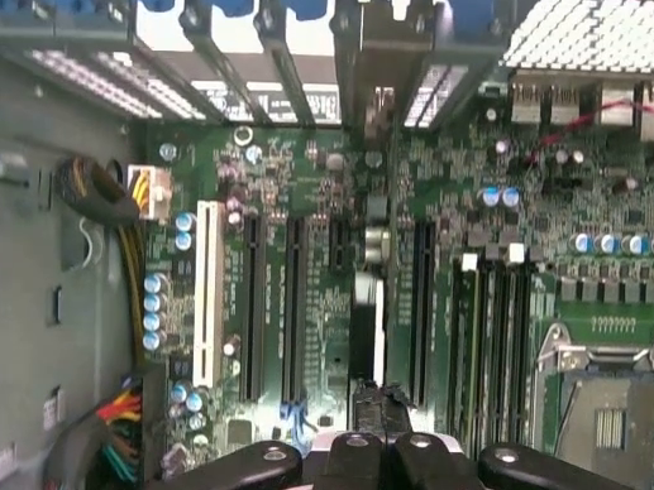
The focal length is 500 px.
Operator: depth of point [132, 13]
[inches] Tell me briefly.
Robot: 5.4 in or so.
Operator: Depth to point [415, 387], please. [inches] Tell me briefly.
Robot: Estimated at 9.5 in.
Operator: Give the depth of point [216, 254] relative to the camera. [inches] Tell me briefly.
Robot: 9.4 in.
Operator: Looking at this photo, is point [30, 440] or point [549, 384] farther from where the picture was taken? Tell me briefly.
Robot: Farther: point [549, 384]
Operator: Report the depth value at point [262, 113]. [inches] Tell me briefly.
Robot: Somewhere near 8.7 in.
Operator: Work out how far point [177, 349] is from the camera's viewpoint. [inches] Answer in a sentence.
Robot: The depth is 9.7 in.
